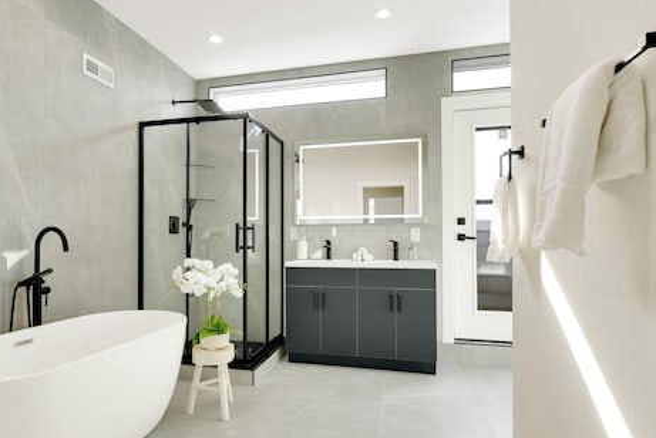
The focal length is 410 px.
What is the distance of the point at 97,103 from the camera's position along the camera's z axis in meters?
2.85

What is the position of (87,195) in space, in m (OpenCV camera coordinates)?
(-1.71, -0.17, 2.73)

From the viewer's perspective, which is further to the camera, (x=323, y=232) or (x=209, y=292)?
(x=323, y=232)

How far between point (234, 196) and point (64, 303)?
157cm

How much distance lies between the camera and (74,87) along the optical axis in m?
2.64

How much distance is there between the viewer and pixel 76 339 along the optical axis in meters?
2.29

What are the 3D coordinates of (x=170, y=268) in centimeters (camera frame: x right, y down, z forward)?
(-144, 45, 356)

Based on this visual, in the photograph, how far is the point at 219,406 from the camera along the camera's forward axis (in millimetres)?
2676

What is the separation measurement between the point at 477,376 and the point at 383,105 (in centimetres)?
256

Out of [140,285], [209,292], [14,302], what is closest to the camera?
[14,302]

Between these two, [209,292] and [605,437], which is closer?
[605,437]

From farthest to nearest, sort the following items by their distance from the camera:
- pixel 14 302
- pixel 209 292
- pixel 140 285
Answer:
pixel 140 285 > pixel 209 292 > pixel 14 302

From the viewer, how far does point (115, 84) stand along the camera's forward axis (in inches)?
120

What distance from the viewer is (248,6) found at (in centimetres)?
304

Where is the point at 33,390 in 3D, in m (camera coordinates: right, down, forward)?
(-1.07, 0.62, 1.35)

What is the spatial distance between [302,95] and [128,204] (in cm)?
205

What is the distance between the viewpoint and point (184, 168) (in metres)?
3.83

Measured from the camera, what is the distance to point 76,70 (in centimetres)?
266

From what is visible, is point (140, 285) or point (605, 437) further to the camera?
point (140, 285)

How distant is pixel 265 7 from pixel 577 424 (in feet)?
10.1

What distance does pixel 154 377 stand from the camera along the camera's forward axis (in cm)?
200

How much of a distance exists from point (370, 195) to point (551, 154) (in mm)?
2866

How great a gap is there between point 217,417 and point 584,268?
85.4 inches
